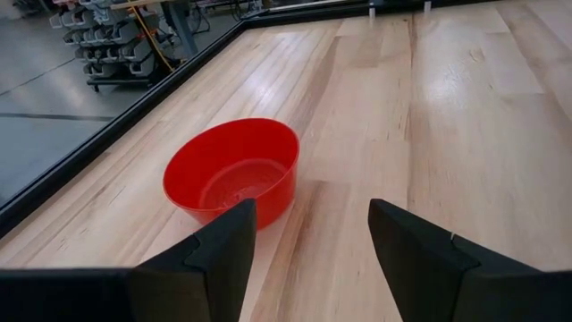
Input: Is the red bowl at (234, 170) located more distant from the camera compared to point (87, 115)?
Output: Nope.
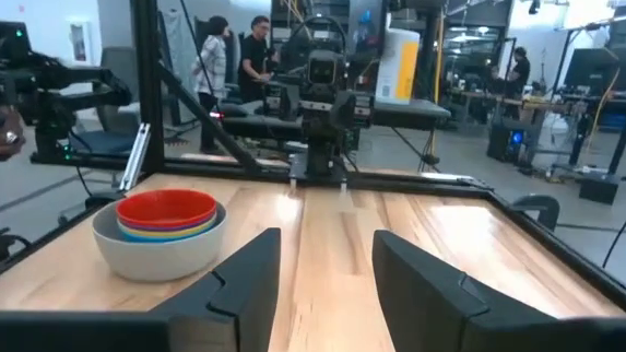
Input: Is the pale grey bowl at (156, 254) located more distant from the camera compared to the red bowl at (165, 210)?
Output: Nope.
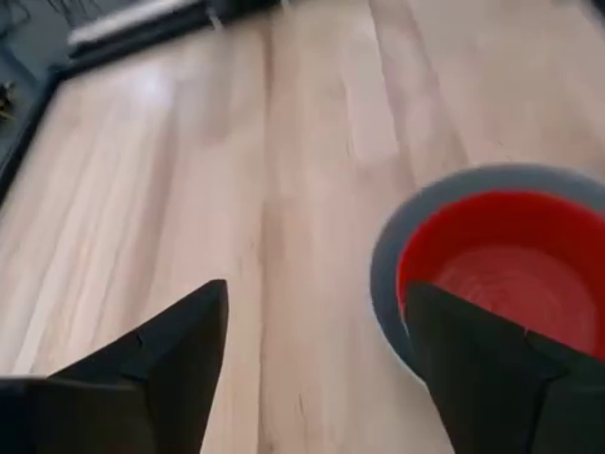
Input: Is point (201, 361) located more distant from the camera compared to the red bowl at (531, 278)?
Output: Nope.
